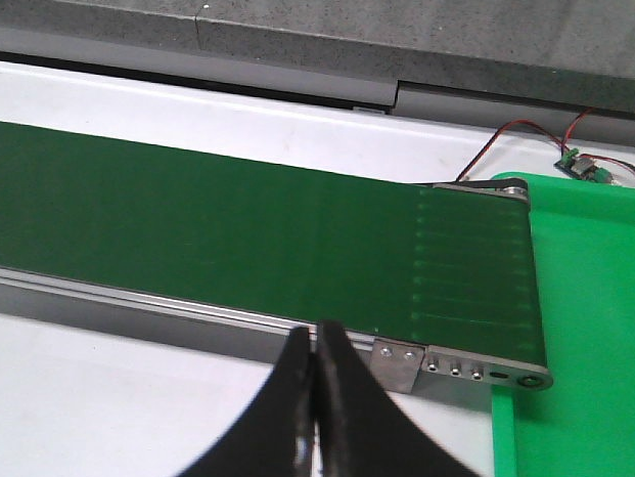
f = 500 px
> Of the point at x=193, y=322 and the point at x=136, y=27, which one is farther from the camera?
the point at x=136, y=27
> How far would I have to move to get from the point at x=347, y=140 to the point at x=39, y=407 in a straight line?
15.0 in
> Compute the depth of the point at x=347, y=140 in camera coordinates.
22.0 in
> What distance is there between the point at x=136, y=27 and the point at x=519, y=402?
20.7 in
